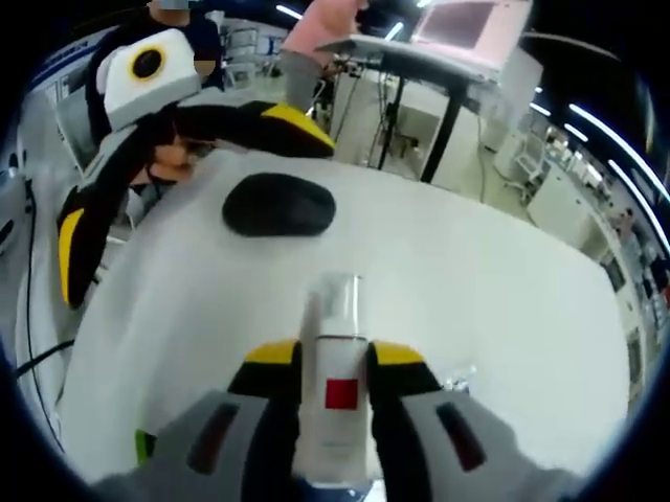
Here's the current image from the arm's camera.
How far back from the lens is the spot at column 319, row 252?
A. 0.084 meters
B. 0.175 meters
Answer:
B
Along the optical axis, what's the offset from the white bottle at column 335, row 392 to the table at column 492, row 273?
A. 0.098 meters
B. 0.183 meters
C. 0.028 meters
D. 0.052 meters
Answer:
A
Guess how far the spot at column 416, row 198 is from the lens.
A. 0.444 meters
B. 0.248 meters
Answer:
B
